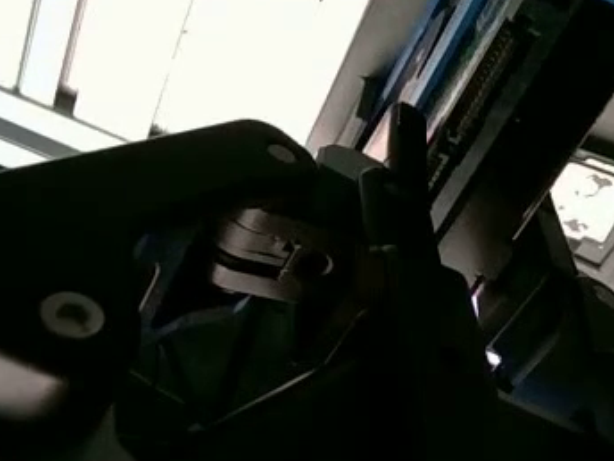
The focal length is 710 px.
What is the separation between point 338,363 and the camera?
0.089 m

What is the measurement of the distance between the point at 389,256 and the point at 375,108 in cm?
16.9

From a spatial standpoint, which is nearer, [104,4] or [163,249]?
[163,249]

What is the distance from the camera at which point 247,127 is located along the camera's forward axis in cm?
11.5

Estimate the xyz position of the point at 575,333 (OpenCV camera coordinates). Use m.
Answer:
(0.043, 0.017, 0.110)

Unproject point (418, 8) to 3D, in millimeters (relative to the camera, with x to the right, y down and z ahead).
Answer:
(41, -81, 253)

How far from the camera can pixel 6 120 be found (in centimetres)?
31.1

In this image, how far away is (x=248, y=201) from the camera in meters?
0.103

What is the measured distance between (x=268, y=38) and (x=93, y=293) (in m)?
0.215

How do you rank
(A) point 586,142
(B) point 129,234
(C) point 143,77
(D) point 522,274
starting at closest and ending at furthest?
(B) point 129,234
(D) point 522,274
(A) point 586,142
(C) point 143,77

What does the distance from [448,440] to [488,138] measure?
0.061m

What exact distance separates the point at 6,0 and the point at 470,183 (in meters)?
0.231

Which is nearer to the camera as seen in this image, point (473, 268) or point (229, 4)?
point (473, 268)

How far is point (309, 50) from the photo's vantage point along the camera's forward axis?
0.899 feet

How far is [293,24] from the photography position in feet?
0.885

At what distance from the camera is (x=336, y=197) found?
0.120 m

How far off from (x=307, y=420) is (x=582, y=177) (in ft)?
0.701

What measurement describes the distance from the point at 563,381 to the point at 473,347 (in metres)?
0.031

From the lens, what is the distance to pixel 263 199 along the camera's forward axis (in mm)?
105

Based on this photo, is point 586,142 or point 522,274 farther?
point 586,142

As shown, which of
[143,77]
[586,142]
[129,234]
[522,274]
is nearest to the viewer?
[129,234]

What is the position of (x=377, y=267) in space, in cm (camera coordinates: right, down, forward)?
(1.0, 0.5, 9.9)

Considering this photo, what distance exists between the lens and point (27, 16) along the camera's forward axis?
28.6 centimetres
